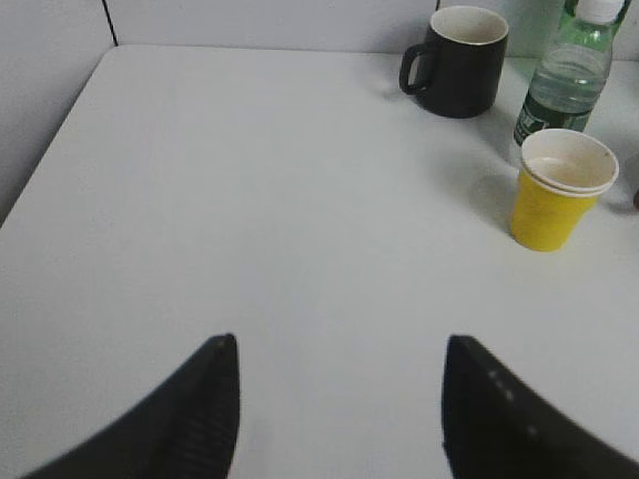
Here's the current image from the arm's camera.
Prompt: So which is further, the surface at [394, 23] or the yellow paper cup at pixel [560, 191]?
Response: the surface at [394, 23]

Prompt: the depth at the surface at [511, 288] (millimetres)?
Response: 433 millimetres

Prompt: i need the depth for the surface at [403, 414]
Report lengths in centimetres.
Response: 36 centimetres

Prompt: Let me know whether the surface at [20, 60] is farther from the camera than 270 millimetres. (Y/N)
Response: Y

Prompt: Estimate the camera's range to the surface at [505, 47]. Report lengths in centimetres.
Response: 56 centimetres

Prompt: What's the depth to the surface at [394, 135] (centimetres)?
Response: 57 centimetres

